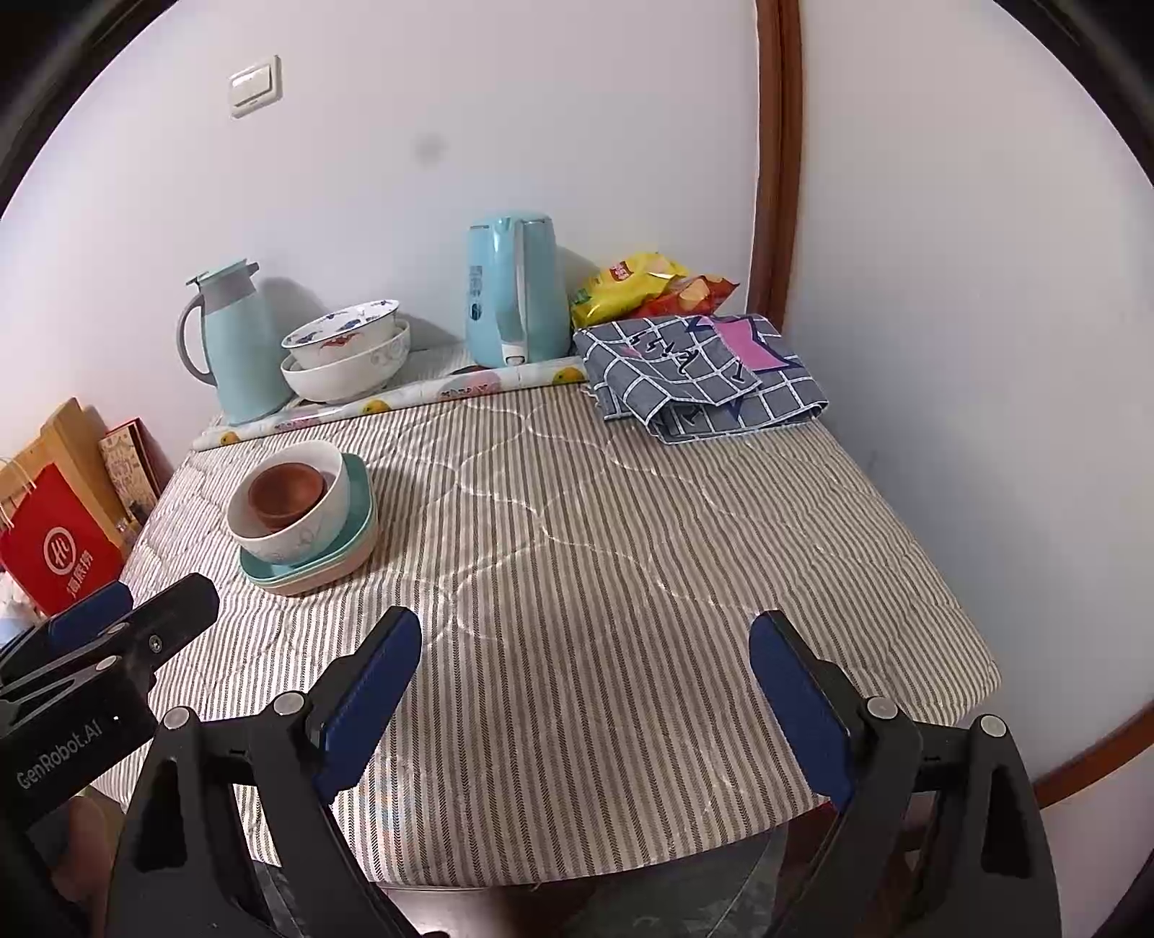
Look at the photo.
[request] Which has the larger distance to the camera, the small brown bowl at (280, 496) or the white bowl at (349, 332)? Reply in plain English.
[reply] That would be the white bowl.
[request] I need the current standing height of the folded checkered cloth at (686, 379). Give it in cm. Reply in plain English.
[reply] Its top is 7.4 centimeters up.
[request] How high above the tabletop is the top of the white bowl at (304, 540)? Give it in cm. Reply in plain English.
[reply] Its top is 6.9 centimeters up.
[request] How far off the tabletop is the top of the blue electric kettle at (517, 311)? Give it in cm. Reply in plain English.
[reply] It reaches 20.2 centimeters.
